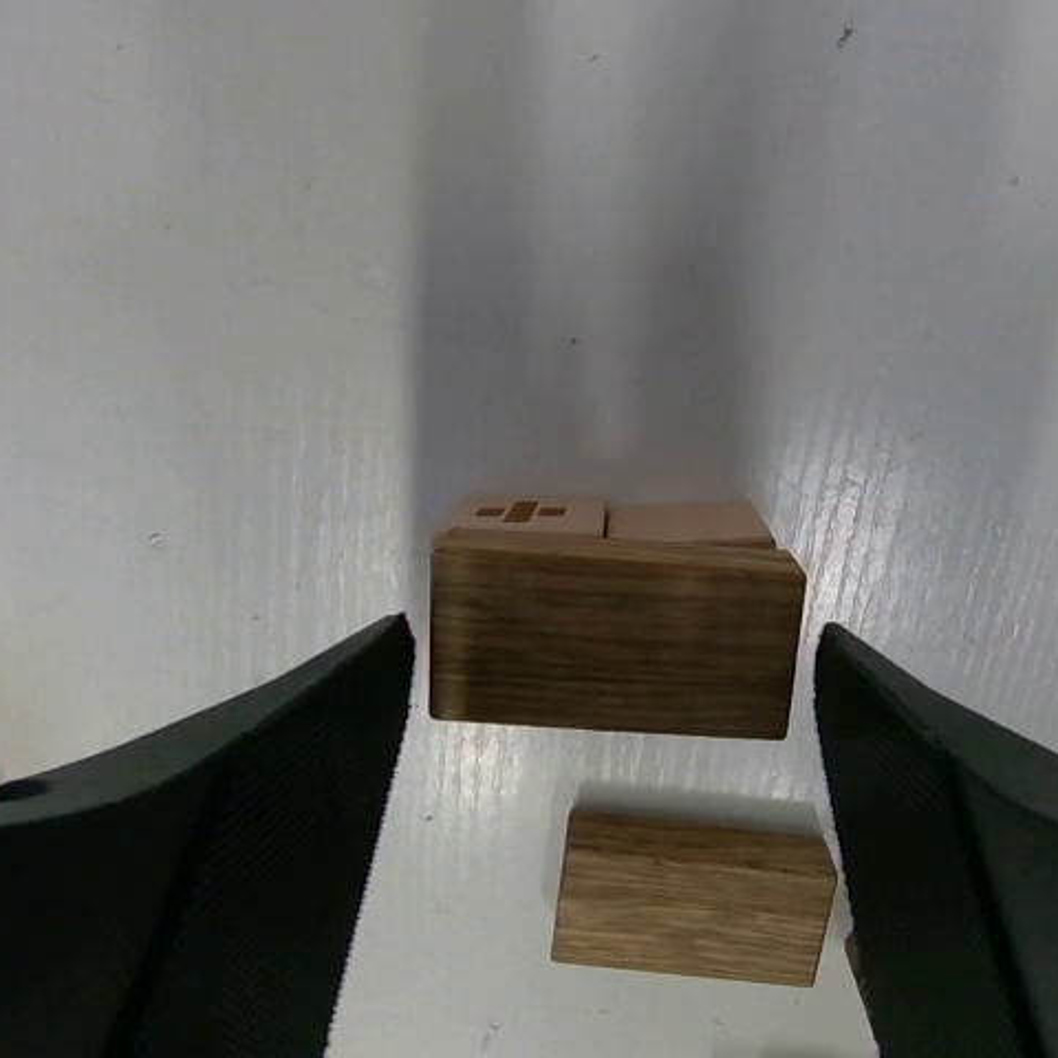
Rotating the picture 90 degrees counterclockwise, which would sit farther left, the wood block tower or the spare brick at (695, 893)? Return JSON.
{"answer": "the wood block tower"}
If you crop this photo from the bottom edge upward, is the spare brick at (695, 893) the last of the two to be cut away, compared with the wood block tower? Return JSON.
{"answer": "no"}
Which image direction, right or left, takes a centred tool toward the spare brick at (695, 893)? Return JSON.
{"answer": "right"}
